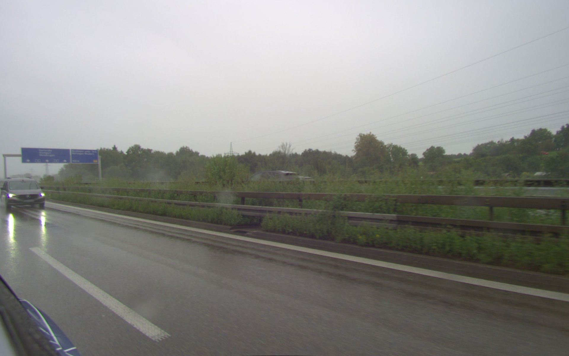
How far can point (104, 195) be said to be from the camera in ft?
59.0

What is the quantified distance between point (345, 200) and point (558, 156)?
82.2 m

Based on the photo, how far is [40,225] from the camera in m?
10.4

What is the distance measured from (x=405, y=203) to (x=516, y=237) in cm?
200

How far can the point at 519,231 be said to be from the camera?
4873mm

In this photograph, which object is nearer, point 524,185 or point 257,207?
point 524,185

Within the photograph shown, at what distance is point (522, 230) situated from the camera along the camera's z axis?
483 centimetres

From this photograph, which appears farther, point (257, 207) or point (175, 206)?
point (175, 206)

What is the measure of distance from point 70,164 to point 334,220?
9270 cm

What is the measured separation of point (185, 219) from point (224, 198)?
1652mm

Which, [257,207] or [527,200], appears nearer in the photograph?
[527,200]

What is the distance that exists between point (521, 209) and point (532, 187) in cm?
44

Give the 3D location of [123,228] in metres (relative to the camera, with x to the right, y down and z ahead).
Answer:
(-8.37, 2.67, 15.81)

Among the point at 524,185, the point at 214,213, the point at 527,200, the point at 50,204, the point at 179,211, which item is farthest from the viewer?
the point at 50,204

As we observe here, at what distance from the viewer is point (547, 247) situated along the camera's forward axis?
447cm

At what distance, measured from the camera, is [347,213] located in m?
6.86

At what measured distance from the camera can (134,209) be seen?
1377 cm

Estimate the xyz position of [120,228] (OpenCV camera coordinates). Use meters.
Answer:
(-8.66, 2.73, 16.01)

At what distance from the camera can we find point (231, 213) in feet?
30.6

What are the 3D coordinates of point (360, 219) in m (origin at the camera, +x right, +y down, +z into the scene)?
(1.82, 0.95, 6.72)

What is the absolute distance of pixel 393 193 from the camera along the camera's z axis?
23.9ft

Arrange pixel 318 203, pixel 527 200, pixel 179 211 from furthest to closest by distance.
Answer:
pixel 179 211, pixel 318 203, pixel 527 200

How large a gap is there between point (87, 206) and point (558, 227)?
21.0 meters
